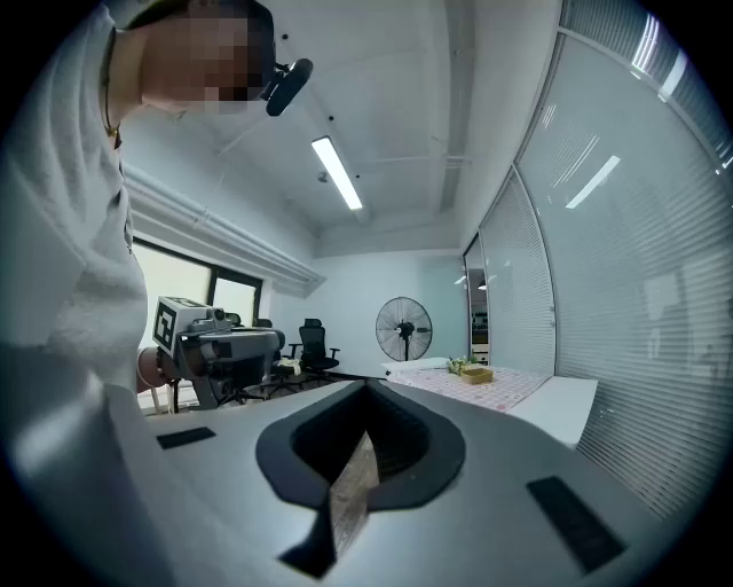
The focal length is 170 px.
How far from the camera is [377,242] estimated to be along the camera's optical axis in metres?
3.513

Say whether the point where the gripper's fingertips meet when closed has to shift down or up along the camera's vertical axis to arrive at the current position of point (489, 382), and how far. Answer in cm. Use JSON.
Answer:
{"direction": "down", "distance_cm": 41.5}

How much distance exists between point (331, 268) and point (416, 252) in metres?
1.784

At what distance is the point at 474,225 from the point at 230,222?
3175 millimetres

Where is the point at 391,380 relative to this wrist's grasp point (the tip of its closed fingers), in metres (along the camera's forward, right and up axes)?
(0.923, 0.153, -0.507)

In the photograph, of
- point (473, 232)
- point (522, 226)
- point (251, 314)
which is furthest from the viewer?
point (251, 314)

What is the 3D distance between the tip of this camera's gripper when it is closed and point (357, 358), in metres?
3.270

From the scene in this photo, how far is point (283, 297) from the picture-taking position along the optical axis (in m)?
3.085

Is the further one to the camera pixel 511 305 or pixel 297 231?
pixel 297 231

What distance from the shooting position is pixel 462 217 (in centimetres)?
273.8

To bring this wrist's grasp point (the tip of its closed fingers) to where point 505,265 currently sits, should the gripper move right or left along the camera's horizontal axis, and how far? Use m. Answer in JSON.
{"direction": "right", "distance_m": 1.417}

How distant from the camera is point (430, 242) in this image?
3228 millimetres

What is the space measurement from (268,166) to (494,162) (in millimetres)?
3051

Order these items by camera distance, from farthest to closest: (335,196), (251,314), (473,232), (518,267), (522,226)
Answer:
1. (335,196)
2. (251,314)
3. (473,232)
4. (518,267)
5. (522,226)

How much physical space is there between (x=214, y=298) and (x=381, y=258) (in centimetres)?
293.7

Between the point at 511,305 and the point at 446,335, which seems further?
the point at 446,335

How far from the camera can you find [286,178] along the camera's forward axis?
2431mm

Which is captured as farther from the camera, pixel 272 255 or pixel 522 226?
pixel 272 255

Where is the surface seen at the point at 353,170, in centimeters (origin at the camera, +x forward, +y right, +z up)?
(247.0, -24.1, 197.4)

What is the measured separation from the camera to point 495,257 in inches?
67.31

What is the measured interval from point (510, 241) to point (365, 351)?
2.767 meters

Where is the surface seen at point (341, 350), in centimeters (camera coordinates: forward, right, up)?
(324.9, -51.1, -112.9)

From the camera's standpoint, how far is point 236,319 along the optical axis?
79.11 inches

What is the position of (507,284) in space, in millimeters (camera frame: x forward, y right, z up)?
(1466, 1401, 72)

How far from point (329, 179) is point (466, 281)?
2.831 metres

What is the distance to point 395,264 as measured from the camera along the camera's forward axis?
129.98 inches

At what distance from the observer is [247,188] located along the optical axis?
2.084 metres
